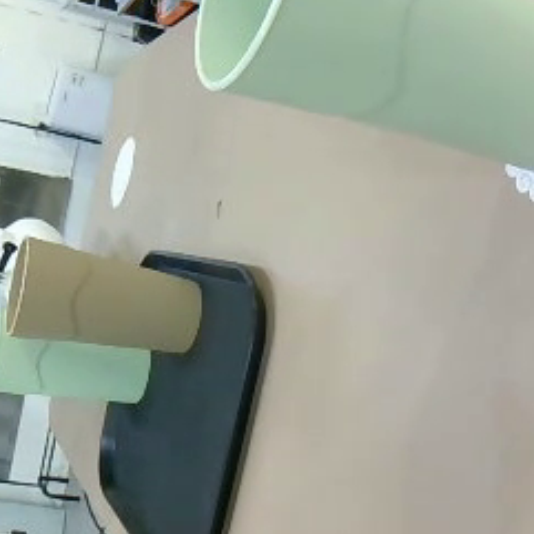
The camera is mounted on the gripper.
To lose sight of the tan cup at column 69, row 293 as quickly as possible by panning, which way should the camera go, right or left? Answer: right
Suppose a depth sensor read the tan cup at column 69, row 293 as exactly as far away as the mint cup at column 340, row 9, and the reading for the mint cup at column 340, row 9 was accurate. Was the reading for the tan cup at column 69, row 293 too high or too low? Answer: too low
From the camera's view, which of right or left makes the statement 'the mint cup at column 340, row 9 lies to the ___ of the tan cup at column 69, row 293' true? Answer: right
